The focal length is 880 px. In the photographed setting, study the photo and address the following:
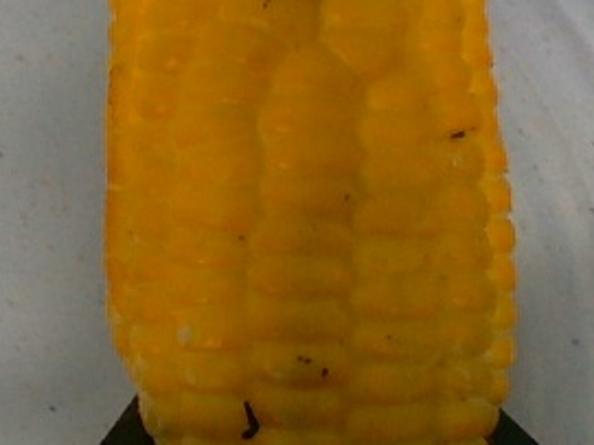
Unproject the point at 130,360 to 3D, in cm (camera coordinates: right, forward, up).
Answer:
(-1.6, 8.5, -1.4)

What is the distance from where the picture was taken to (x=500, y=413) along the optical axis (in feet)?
0.30

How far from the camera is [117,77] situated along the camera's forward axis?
0.287 feet

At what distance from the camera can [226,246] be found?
0.08 m

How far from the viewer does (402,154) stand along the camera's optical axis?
0.08 metres

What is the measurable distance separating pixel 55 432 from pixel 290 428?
0.199 ft

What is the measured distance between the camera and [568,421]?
13.1cm

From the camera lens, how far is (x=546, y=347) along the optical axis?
131 mm

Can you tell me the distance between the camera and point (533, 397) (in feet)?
0.43

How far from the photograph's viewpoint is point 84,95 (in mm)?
126

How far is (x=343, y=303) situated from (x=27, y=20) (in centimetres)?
7.5

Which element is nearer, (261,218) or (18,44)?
(261,218)

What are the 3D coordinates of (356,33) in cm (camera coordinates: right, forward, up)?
(0.5, 8.0, 1.7)

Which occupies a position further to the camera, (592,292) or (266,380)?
(592,292)

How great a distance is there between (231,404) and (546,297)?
0.222 feet

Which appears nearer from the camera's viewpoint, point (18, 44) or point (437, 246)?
point (437, 246)

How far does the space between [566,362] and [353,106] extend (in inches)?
2.74

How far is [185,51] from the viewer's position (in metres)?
0.08

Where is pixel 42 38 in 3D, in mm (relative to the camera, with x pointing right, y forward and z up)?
(-38, 126, 27)

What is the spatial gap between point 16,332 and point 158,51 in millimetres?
61
